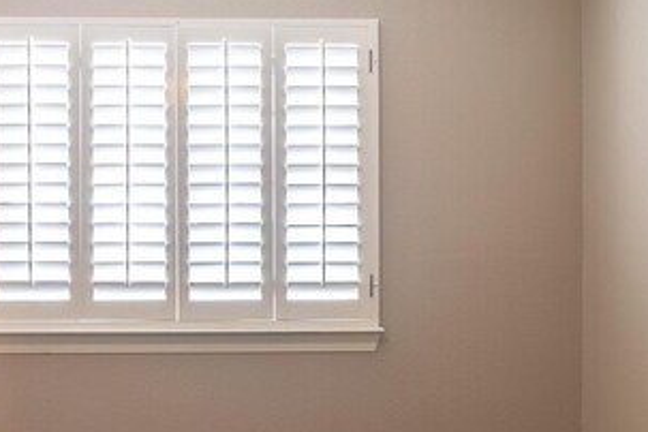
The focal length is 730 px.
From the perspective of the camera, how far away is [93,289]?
2.95m

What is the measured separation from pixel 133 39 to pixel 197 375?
56.5 inches

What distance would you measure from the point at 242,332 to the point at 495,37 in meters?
1.65

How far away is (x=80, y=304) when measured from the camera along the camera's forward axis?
294cm

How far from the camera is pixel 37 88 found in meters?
2.96

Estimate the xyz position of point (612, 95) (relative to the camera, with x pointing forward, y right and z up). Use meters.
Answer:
(3.09, 1.13, 0.47)

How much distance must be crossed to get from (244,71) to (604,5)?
1.47m

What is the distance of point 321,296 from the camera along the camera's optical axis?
309cm

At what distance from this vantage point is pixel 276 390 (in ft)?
10.1

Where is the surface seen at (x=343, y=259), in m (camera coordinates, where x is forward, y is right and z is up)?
(3.10, 0.07, -0.19)

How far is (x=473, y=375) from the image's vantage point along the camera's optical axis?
3.19 metres

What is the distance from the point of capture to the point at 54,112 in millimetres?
2963

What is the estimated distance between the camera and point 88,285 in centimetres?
294

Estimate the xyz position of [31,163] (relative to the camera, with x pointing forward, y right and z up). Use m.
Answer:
(2.93, -1.21, 0.22)

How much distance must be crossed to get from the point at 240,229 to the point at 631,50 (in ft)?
5.40

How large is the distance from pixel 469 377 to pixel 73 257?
5.76 feet

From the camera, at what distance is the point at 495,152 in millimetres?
3252

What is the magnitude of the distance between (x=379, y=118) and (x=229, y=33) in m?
0.72
